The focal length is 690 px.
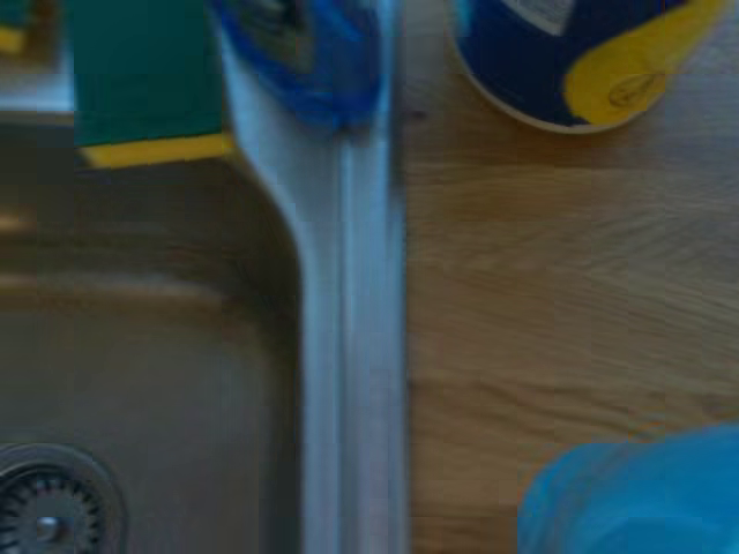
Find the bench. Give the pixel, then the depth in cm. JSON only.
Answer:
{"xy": [554, 300], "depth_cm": 29.8}

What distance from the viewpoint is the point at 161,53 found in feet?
0.95

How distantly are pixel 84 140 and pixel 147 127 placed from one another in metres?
0.03

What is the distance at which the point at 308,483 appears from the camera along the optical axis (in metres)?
0.27

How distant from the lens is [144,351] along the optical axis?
1.460 feet

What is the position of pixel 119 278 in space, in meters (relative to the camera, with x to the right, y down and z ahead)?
(-0.168, -0.001, 0.450)

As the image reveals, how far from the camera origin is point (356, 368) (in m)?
0.28

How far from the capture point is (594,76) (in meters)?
0.26

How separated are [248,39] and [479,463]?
0.637 feet

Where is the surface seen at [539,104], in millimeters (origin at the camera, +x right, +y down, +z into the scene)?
(65, -72, 283)

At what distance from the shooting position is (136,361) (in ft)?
1.46

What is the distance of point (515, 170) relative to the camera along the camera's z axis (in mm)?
310

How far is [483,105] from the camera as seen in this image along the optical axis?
31.6 cm

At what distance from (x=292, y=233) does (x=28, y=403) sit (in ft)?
0.83

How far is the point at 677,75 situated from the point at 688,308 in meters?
0.11
